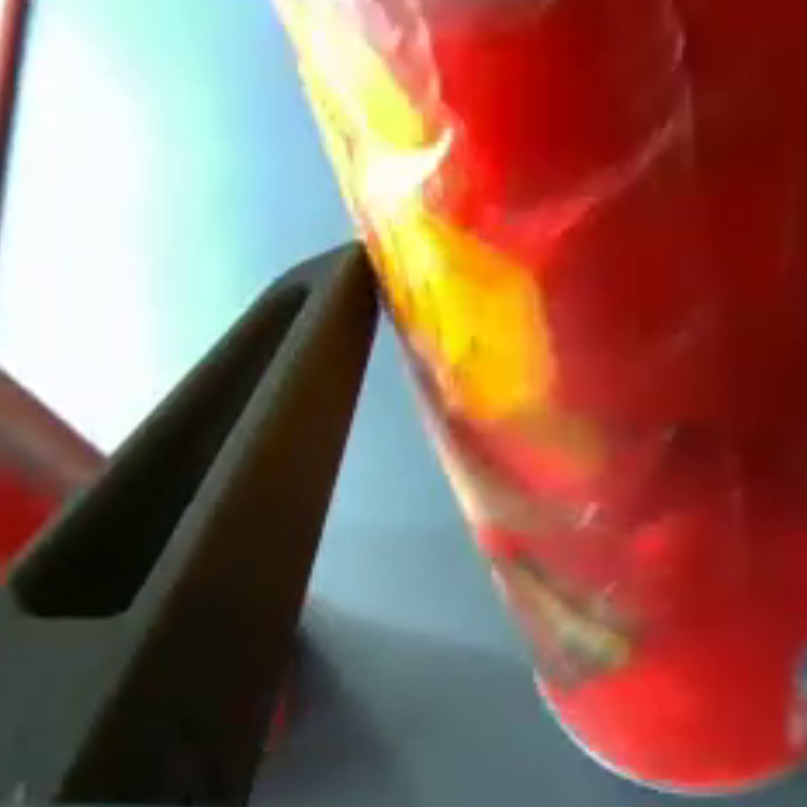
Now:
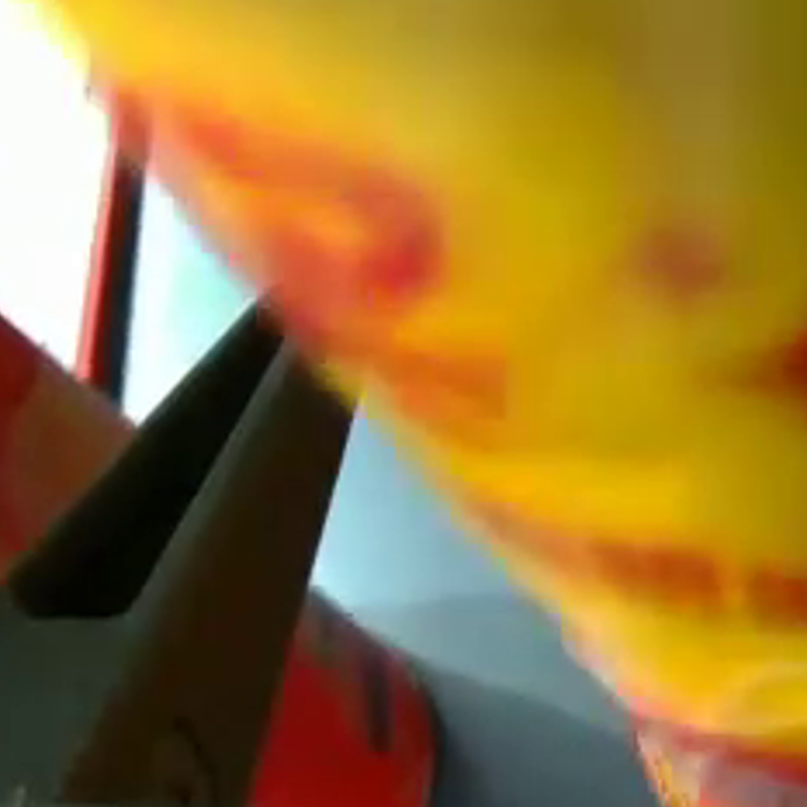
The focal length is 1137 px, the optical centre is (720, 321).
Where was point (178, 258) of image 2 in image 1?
[39, 242]
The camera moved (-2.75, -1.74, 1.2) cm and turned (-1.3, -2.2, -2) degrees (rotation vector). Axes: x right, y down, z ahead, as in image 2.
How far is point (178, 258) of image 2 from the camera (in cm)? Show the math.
Same point in image 1: (39, 242)
Lens distortion: small
Corrected for the turn = (39, 242) rotated by (1.3, 2.2, 2) degrees = (99, 196)
Shift in x = 99 - 178 = -79 px
Pixels from centre = 99 - 720 = -621 px
Depth = (focal length * move right - pixels from centre * move ahead) / shift = (1137 * (-2.75) - (-621) * 1.2) / (-79) = (-3126.75 - (-745.2)) / (-79) = -2381.55 / (-79) = 30.1 cm
